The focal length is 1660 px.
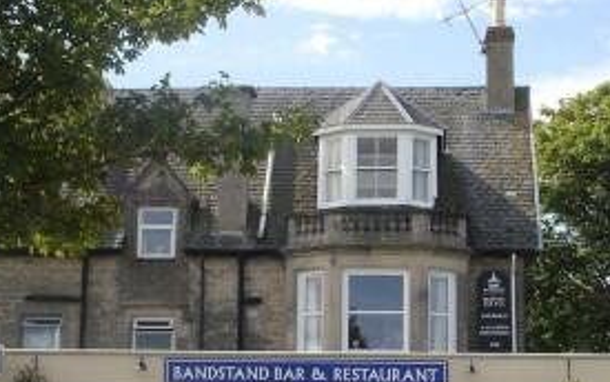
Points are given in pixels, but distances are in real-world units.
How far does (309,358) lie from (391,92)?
9.60m

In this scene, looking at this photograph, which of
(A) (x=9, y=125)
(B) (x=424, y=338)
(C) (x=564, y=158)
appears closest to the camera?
(A) (x=9, y=125)

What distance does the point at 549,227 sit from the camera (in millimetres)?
60088

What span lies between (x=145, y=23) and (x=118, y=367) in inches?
634

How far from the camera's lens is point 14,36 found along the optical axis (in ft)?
59.7

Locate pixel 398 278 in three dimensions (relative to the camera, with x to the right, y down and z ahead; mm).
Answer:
(2177, 2048, 38782)

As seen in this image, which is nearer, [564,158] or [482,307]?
[482,307]

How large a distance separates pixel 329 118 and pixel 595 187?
1927 centimetres

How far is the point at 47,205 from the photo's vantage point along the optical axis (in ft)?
66.0

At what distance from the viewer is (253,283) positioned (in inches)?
1586

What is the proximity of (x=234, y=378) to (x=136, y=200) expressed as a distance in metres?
8.31

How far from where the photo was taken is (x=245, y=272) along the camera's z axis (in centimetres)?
4035

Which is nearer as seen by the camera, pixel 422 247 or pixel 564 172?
pixel 422 247

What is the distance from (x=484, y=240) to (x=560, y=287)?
19303mm

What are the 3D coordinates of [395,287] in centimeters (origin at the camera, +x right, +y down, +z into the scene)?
(212, 225, 3874)

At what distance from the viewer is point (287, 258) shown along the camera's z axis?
39.7 m

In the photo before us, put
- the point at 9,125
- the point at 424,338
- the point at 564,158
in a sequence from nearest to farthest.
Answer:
the point at 9,125, the point at 424,338, the point at 564,158

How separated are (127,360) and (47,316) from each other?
7130 mm

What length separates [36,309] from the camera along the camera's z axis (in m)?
41.0

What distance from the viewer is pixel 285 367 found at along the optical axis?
33.9 m

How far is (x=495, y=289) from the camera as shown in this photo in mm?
39602

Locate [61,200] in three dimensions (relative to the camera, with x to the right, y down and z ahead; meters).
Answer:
(-2.98, 0.12, 20.28)

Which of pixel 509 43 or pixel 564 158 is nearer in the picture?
pixel 509 43
